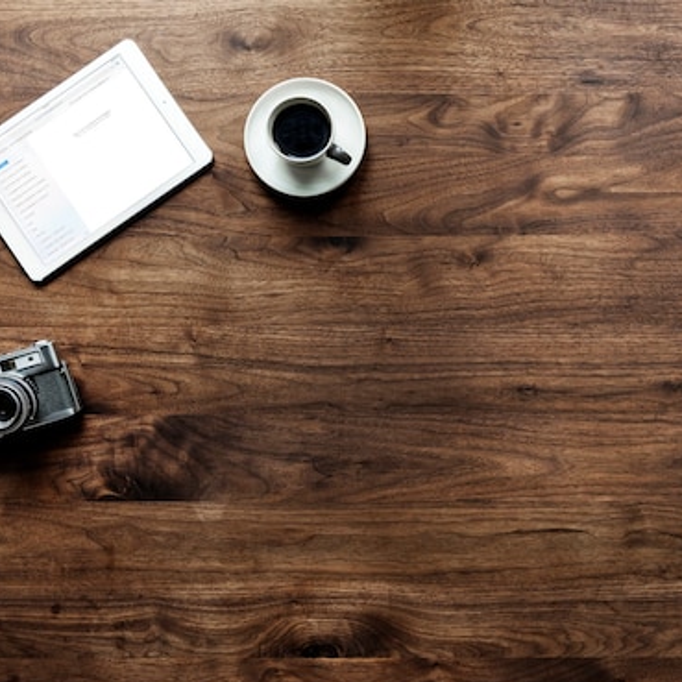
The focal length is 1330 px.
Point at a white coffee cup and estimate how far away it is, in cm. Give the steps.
Location: (304, 133)
Edge pixels: (274, 109), (346, 165)
Size in pixels = √((346 - 274)² + (165 - 109)²) = 91 px
True size ≈ 8.5 cm
Distance = focal length · true size / size in pixels = 1330 · 8.5 / 91 = 124.2 cm
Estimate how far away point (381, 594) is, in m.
1.269
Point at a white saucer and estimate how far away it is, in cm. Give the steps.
Location: (320, 170)
Edge pixels: (252, 167), (361, 113)
Size in pixels = √((361 - 252)² + (167 - 113)²) = 122 px
True size ≈ 11.6 cm
Distance = focal length · true size / size in pixels = 1330 · 11.6 / 122 = 126.5 cm
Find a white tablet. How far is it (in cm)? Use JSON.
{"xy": [82, 161], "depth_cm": 128.1}
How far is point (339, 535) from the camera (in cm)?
127.3
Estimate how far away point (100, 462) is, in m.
1.281
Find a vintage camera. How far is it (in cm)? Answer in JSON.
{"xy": [8, 396], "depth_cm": 122.6}
